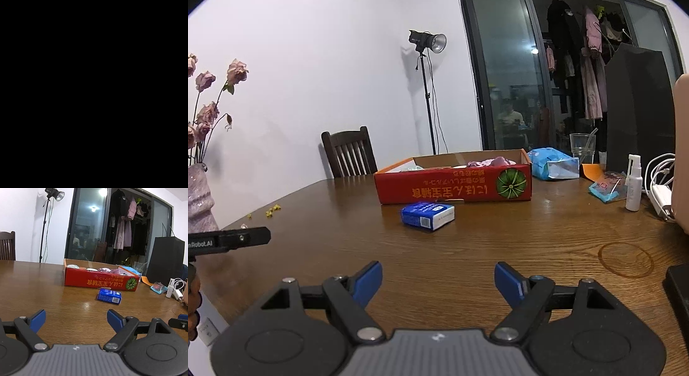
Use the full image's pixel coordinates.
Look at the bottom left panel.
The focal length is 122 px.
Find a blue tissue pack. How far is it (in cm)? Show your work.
Position in the image: (109, 296)
Opposite edges: (98, 293), (121, 298)
Span in pixels = sqrt((121 - 98)^2 + (298 - 293)^2) = 24 px
Physical span: about 7.4 cm
Distance = focal length * physical span / span in pixels = 122 * 7.4 / 24 = 37.6 cm
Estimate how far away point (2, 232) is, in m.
0.81
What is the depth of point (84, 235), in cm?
209.4
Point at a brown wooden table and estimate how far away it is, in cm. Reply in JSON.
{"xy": [12, 290], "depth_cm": 35.4}
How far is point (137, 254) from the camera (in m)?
3.26
